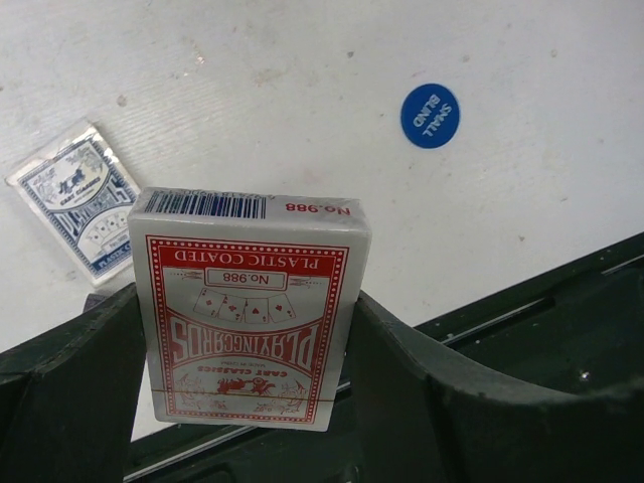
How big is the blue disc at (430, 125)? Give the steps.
True size ≈ 4.8 cm
Opposite edges: (430, 84), (430, 148)
Apparent size = 148 - 84 = 64 px
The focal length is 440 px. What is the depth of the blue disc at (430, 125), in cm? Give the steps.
Distance from the camera = focal length * true size / apparent size = 440 * 4.8 / 64 = 33.0 cm
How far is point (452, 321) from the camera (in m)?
0.37
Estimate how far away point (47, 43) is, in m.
0.28
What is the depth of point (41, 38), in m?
0.28
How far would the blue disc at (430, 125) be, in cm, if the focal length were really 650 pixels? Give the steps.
Distance from the camera = focal length * true size / apparent size = 650 * 4.8 / 64 = 48.8 cm
